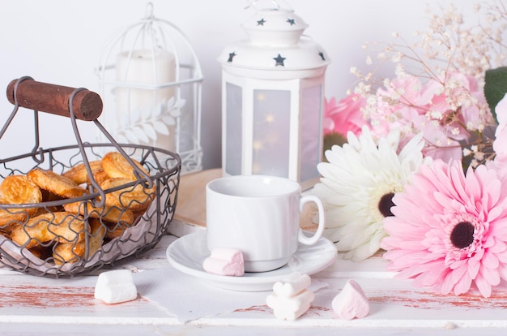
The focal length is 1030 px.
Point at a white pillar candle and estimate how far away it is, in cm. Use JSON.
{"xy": [145, 97], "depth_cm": 107.0}
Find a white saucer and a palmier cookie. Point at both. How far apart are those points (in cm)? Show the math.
White saucer: pixel (263, 281), depth ≈ 80.3 cm
Palmier cookie: pixel (49, 230), depth ≈ 80.8 cm
Difference in the image plane ≈ 17.2 cm
Depth difference = 80.8 − 80.3 = 0.5 cm
Distance = √(difference in the image plane² + depth difference²) = √(17.2² + 0.5²) = 17.2 cm
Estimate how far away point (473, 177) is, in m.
0.823
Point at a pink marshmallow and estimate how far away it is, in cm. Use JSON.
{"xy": [351, 302], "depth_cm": 77.1}
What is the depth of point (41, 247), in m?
0.833
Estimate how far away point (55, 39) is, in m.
1.186
